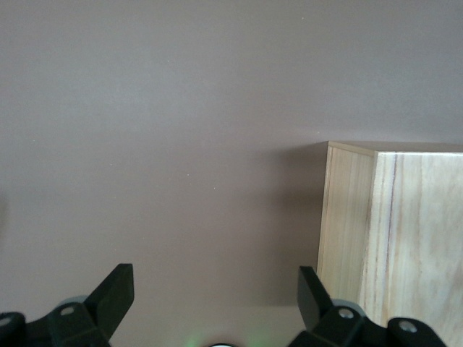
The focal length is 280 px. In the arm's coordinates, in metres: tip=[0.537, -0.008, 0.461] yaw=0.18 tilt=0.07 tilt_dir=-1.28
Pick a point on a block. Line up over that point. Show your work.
Block: at (391, 251)
Going straight down, the gripper lands at: (227, 172)
Gap right in the image ≈ 0.259 m
Gap up in the image ≈ -0.101 m
Image right, in the arm's axes = (cos(yaw), sin(yaw)) = (cos(0.18), sin(0.18)) = (0.984, 0.179)
Image up, in the arm's axes = (-sin(yaw), cos(yaw)) = (-0.179, 0.984)
Move = gap right · image right + gap up · image up = 0.259 · (0.984, 0.179) + (-0.101) · (-0.179, 0.984) = (0.273, -0.053) m
Goal = tip + move = (0.537, -0.008) + (0.273, -0.053) = (0.810, -0.061) m
Distance to move = √(0.273² + (-0.053)²) = 0.278 m
Already lined up (within 0.02 m)? 0.278 ≥ 0.02, so no
